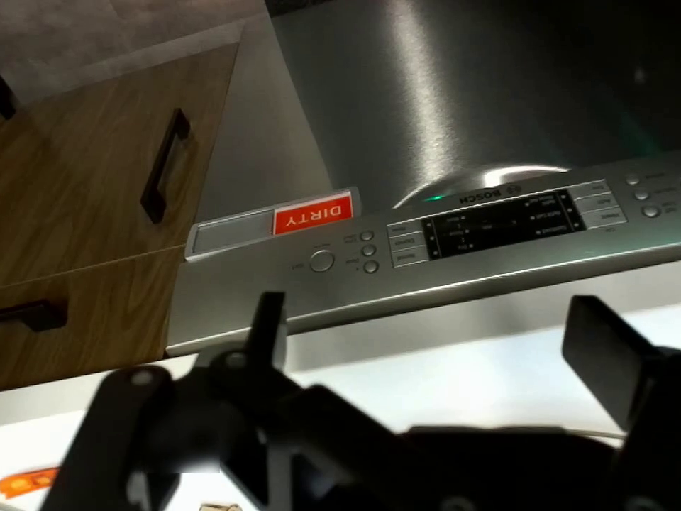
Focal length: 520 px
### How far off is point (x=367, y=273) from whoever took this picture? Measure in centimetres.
42.8 centimeters.

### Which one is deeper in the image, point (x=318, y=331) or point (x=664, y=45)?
Point (x=664, y=45).

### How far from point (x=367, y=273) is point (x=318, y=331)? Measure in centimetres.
6.3 centimeters.

